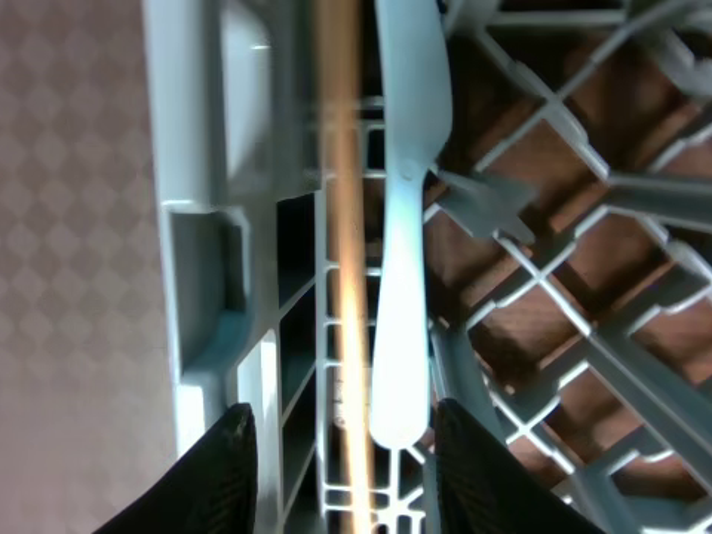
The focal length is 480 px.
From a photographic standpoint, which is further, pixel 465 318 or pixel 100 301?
pixel 100 301

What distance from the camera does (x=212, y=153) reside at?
8.3 centimetres

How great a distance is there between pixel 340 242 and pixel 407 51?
0.207 ft

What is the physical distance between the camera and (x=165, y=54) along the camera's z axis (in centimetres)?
7.7

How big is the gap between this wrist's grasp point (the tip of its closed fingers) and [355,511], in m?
0.109

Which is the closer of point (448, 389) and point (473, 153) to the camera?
point (448, 389)

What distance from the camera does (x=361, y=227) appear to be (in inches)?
6.51

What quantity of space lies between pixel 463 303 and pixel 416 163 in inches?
2.41

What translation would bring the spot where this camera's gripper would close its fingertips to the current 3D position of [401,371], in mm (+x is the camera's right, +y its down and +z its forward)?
(17, -1, 59)

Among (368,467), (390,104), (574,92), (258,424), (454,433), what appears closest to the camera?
(454,433)

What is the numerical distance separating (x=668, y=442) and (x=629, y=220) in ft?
0.269

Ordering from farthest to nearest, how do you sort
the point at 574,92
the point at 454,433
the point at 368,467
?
the point at 368,467 > the point at 574,92 > the point at 454,433

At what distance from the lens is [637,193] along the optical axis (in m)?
0.136

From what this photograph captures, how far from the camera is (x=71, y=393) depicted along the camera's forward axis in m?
0.201

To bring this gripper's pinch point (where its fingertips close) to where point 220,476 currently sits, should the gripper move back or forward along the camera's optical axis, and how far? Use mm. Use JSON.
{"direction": "back", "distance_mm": 19}

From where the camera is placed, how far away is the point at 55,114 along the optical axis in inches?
6.94

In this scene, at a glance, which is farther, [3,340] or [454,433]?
[3,340]

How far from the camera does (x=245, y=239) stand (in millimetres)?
103

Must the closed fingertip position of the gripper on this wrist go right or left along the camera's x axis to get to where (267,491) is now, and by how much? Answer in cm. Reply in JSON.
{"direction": "left", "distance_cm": 2.1}

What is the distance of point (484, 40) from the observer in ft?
0.497

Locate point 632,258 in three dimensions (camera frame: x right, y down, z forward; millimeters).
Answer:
(98, -3, 172)

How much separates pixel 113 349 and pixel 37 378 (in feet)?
0.128

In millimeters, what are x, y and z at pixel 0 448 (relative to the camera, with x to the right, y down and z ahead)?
(-159, 81, 210)

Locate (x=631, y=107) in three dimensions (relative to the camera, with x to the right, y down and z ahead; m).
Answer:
(0.092, -0.053, 0.161)

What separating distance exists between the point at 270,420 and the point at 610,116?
0.145 m

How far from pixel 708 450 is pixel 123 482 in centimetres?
21.3

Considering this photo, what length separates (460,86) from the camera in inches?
6.39
